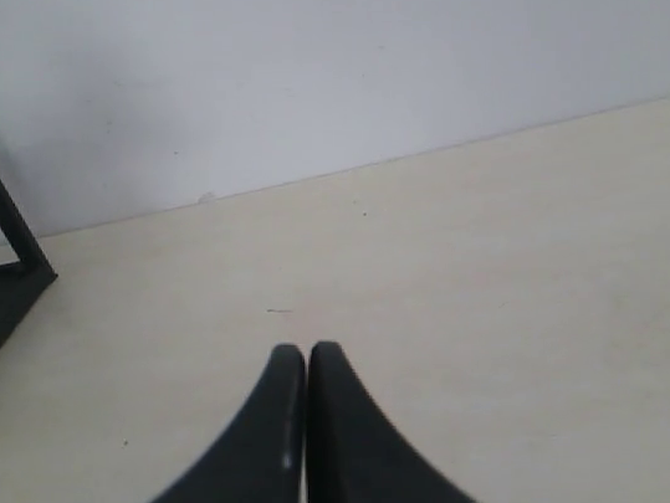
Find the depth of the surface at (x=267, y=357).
45 centimeters

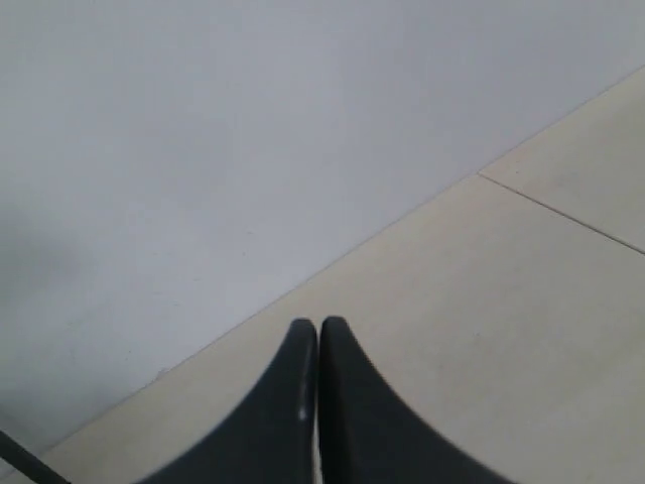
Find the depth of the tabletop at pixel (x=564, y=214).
64 centimeters

